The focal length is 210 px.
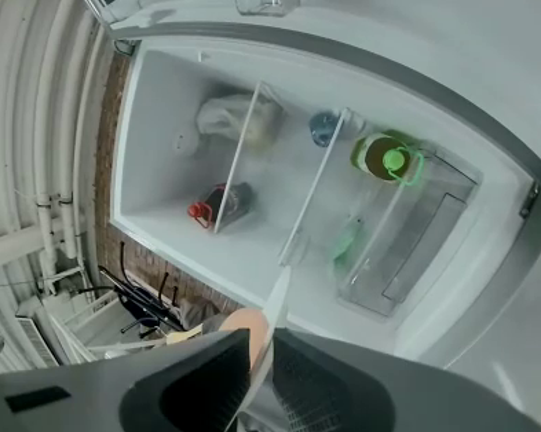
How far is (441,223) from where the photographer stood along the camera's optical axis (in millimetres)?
358

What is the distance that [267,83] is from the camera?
17.14 inches

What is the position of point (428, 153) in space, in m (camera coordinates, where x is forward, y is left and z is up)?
(0.343, -0.303, 0.124)

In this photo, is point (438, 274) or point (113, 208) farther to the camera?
point (113, 208)

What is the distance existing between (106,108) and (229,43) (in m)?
1.389

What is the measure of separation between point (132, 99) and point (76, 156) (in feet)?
3.785

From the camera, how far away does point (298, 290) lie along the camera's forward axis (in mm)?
467

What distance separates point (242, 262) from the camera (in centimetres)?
49.6

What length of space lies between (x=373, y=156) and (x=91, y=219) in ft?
6.342

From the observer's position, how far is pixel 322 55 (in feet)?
0.696

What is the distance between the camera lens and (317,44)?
0.661 feet

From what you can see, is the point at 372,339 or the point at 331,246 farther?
the point at 331,246

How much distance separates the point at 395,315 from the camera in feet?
1.391

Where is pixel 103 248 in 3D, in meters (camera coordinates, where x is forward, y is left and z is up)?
(1.431, 1.387, -0.248)

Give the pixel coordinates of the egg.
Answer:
(256,336)

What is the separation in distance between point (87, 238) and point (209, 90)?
1.737 m

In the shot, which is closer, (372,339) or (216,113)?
(372,339)

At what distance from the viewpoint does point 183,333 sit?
0.648 m
